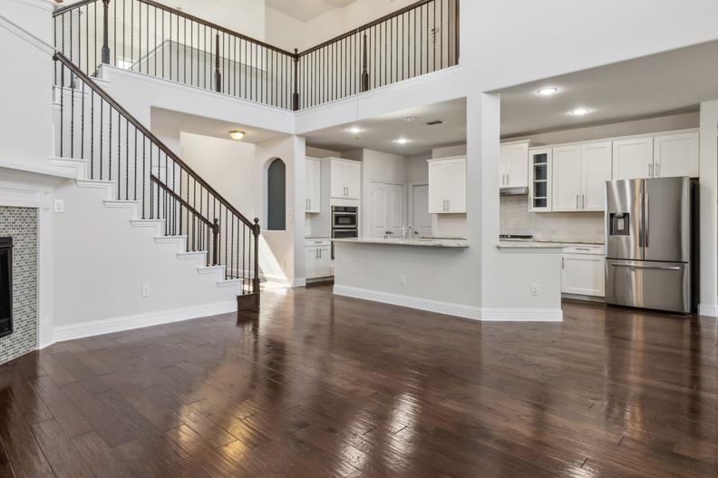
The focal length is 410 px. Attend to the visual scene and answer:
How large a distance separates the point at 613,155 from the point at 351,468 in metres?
6.27

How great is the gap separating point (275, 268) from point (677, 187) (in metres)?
6.27

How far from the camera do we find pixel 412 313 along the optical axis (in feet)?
17.7

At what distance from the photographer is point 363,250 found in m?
6.33

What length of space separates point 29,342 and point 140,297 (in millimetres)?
1089

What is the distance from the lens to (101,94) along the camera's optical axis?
162 inches

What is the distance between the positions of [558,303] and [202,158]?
8.01 m

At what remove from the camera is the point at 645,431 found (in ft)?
8.03

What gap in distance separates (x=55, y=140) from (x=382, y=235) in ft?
20.5

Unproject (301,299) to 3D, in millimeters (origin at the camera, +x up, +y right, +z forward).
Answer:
(-918, -906, 6269)

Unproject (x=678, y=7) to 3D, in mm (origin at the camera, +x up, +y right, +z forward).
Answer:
(2082, 2847, 3734)

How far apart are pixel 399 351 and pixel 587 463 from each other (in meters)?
1.86

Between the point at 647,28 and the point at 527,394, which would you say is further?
the point at 647,28

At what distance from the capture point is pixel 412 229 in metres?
9.35

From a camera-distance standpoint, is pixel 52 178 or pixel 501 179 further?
pixel 501 179

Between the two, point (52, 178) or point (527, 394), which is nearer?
point (527, 394)

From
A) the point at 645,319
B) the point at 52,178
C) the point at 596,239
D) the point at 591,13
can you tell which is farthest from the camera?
the point at 596,239

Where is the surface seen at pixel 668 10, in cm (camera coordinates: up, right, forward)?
(208, 279, 377)

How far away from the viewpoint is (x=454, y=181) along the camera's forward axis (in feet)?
25.6

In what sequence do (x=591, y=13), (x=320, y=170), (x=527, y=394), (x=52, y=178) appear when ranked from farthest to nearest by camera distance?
(x=320, y=170) → (x=591, y=13) → (x=52, y=178) → (x=527, y=394)

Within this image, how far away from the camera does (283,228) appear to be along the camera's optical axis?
770 cm

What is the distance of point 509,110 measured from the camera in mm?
5779

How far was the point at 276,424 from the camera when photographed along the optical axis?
2374mm
